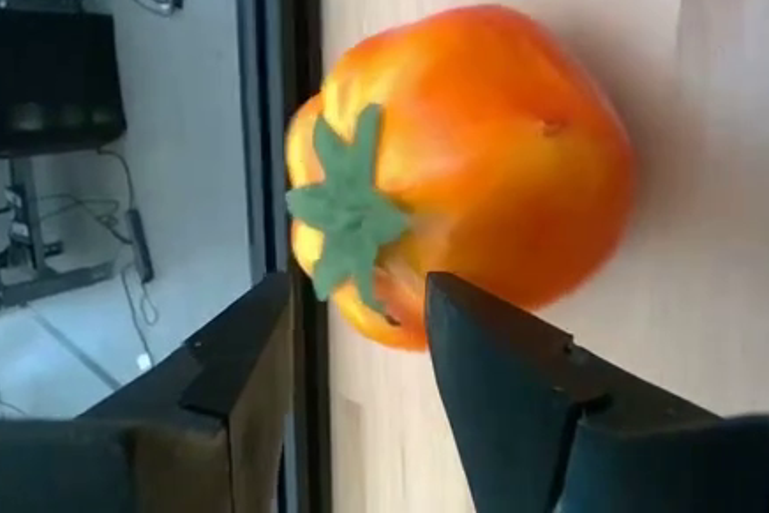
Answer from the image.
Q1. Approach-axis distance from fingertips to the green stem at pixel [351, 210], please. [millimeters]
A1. 12 millimeters ahead.

